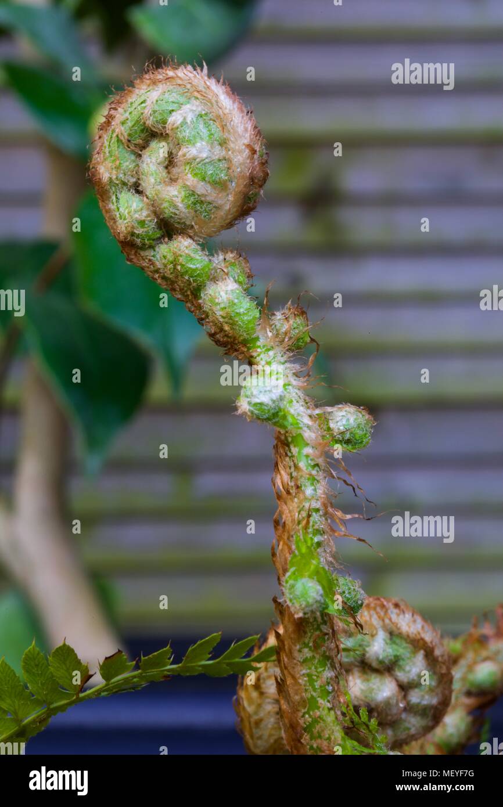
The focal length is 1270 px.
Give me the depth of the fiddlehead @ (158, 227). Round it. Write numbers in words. twenty centimetres
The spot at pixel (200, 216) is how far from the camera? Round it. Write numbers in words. twenty centimetres
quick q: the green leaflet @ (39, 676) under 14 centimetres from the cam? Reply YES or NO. NO
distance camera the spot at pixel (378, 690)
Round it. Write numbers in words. twenty-three centimetres
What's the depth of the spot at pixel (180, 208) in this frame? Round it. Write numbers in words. twenty centimetres
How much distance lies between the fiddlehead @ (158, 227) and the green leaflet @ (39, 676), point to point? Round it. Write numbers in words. eight centimetres
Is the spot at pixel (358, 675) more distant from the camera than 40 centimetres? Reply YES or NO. NO
